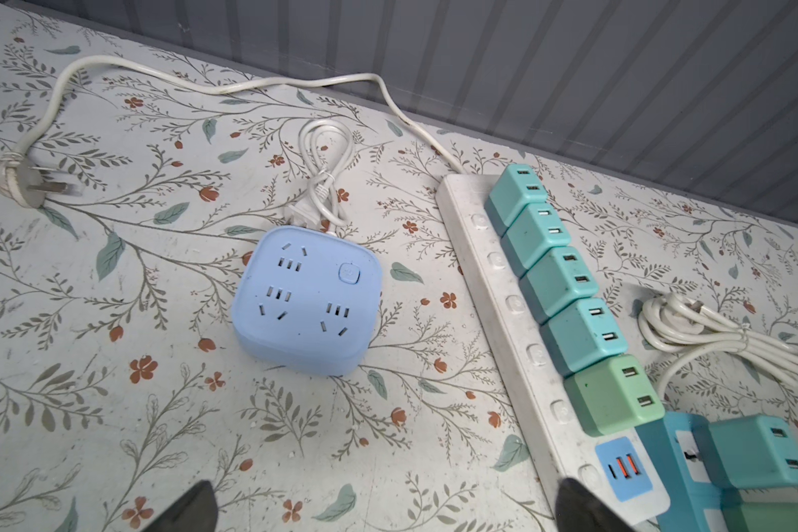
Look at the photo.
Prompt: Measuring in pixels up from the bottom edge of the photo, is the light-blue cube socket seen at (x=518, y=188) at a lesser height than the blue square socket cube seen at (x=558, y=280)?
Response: No

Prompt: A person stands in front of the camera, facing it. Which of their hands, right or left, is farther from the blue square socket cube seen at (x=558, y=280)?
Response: Right

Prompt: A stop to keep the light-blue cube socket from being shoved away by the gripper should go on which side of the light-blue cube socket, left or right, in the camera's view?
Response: Right

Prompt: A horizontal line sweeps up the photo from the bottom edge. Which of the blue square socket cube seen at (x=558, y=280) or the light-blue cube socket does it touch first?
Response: The blue square socket cube

